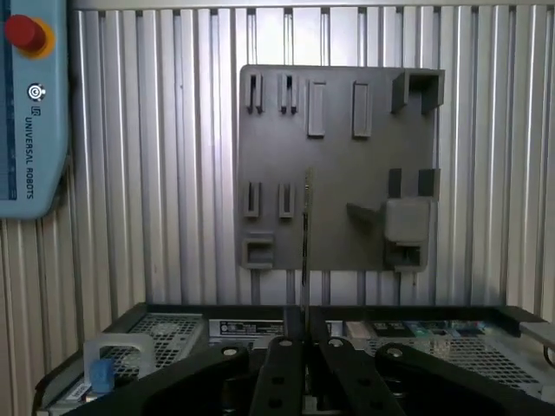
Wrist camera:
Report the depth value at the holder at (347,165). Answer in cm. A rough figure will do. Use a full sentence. From the lens, the holder at (347,165) is about 36cm away.
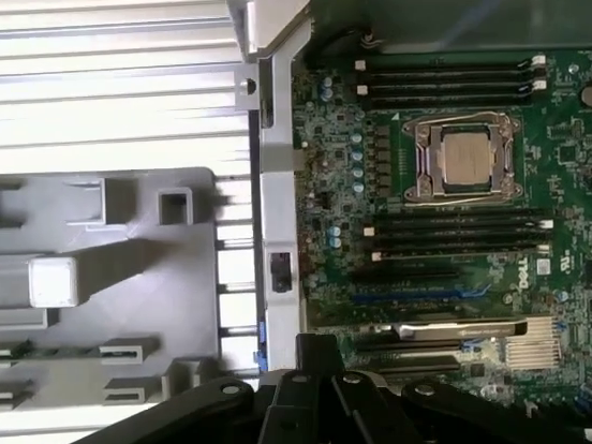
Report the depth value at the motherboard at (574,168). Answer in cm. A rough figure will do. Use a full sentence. From the lens, the motherboard at (574,168) is about 36cm away.
